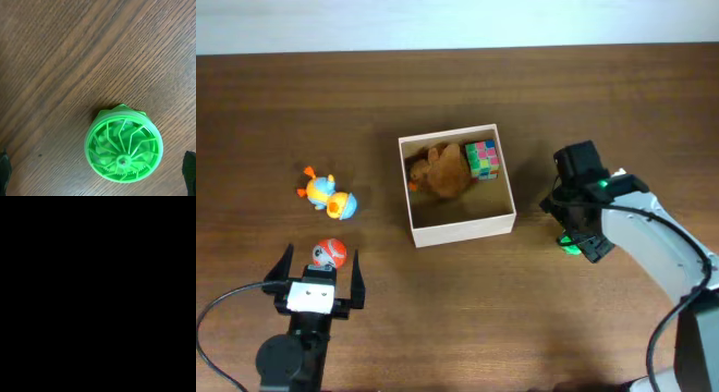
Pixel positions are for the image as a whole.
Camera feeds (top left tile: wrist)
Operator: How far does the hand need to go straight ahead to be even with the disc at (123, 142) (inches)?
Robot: 0.7
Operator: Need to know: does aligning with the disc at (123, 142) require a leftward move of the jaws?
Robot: No.
